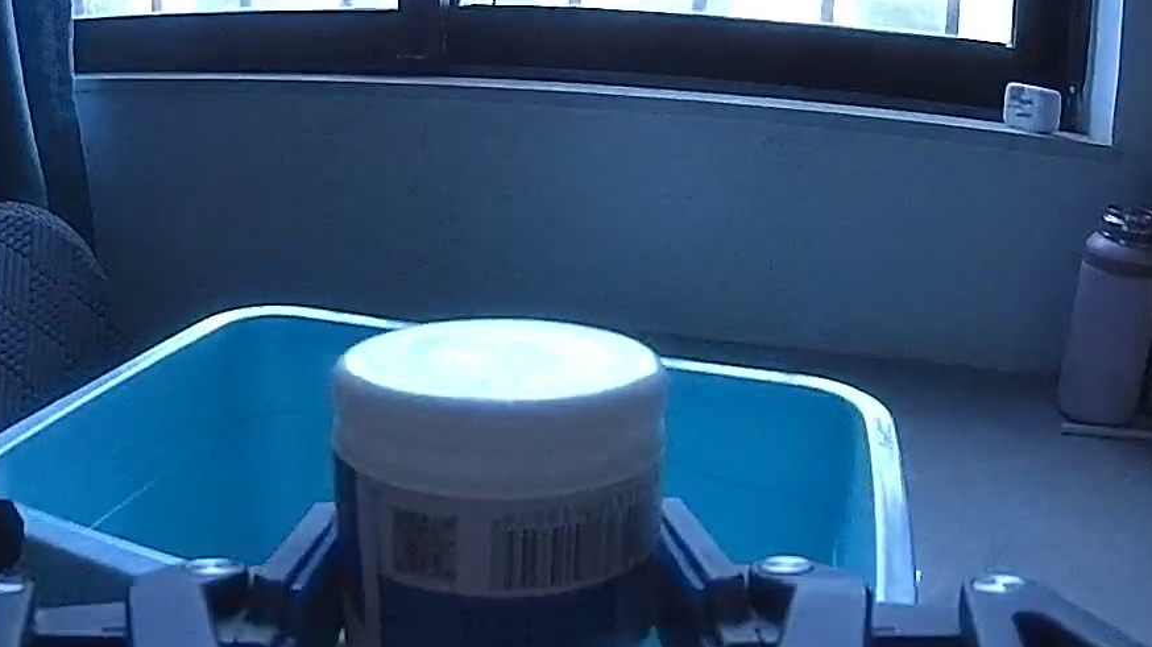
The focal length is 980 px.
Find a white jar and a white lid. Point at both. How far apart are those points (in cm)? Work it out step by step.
White jar: pixel (494, 450), depth ≈ 9.5 cm
White lid: pixel (443, 407), depth ≈ 9.6 cm
Offset across the image ≈ 0.6 cm
Depth offset = 9.6 - 9.5 = 0.1 cm
Straight-line distance = sqrt(offset across the image^2 + depth offset^2) = sqrt(0.6^2 + 0.1^2) = 0.6 cm
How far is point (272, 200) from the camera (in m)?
1.092
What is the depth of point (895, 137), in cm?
88.5
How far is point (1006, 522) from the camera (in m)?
0.627
